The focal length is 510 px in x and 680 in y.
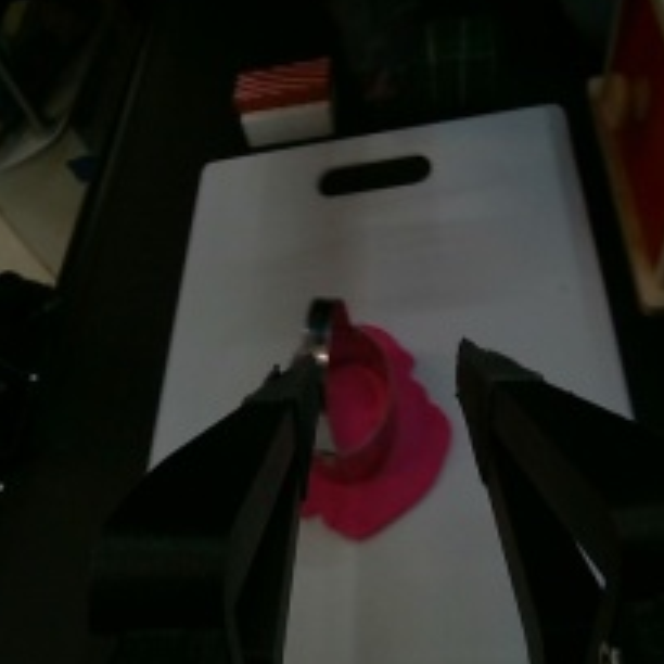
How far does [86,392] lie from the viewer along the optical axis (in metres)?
0.361

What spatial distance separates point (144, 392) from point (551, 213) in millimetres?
285

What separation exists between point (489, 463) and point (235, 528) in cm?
7.0

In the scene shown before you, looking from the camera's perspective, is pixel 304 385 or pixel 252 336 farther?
pixel 252 336

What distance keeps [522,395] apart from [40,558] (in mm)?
320

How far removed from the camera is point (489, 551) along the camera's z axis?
0.255m

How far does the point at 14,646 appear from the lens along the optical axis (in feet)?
1.000

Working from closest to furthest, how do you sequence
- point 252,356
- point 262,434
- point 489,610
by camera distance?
point 262,434 < point 489,610 < point 252,356

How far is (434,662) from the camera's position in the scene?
0.244 m

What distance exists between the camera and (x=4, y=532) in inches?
13.18

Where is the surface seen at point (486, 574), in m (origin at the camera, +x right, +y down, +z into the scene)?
(0.077, 0.091, 0.252)

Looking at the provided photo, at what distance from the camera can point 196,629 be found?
72 millimetres

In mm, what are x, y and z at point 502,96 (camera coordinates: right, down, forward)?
(131, -135, 378)

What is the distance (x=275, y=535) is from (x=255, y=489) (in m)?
0.033

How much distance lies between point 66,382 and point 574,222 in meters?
0.355

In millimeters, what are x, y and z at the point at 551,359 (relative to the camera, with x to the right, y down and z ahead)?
(128, 12, 289)

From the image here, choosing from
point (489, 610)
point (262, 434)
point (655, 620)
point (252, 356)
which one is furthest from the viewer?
point (252, 356)

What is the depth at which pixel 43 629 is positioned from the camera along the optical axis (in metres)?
0.303

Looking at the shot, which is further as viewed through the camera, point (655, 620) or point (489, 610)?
point (489, 610)

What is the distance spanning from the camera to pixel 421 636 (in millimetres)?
250

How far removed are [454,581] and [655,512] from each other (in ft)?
0.656

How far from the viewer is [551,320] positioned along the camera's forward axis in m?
0.298

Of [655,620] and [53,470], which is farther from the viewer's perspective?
[53,470]
